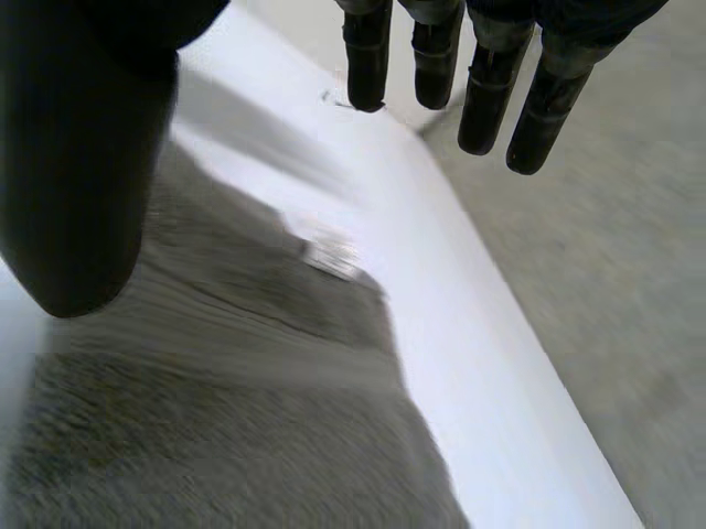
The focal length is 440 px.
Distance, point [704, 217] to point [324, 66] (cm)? Looks like 56.5 centimetres.
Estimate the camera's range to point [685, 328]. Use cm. The camera is 53.2 centimetres from point [685, 328].
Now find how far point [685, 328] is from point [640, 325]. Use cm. About 4.7 centimetres, straight-line.
